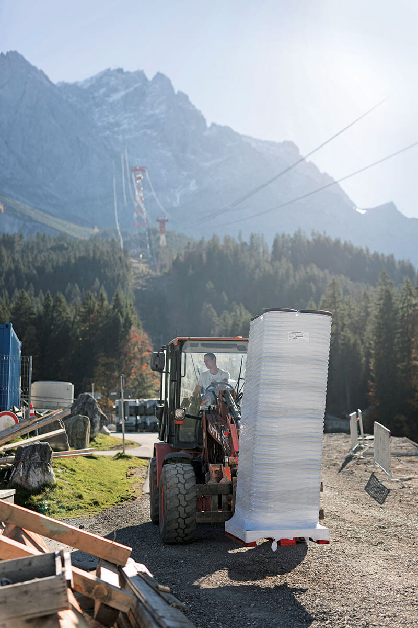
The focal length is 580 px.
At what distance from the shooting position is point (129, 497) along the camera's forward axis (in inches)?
480

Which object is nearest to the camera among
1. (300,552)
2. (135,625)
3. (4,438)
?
(135,625)

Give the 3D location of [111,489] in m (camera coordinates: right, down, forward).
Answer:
(-2.13, 3.83, 12.68)

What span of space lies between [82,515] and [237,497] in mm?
4445

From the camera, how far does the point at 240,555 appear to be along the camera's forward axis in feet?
24.3

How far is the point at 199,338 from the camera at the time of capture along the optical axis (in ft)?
29.4

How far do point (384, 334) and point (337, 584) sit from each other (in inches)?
2423

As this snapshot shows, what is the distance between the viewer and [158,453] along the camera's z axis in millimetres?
9180

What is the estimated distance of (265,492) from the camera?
6305mm

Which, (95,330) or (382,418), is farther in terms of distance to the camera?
(95,330)

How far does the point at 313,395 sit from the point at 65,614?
11.8 feet

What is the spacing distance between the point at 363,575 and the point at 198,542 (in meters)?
2.50

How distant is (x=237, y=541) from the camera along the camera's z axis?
21.1 feet

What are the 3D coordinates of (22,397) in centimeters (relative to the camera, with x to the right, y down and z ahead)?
(-696, 313, 2166)

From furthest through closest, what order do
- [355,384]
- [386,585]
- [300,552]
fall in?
[355,384] > [300,552] > [386,585]

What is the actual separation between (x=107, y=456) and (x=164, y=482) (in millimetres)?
11131

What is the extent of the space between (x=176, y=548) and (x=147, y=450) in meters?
15.9

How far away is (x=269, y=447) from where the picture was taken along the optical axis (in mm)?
6328

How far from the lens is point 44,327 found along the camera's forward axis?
260ft

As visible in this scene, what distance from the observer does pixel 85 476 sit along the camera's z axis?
12.9 meters

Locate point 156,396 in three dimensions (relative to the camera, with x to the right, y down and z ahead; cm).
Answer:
(-692, 1085, 7644)

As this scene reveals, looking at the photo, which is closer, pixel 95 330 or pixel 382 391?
pixel 382 391

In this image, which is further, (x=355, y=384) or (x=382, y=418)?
(x=355, y=384)
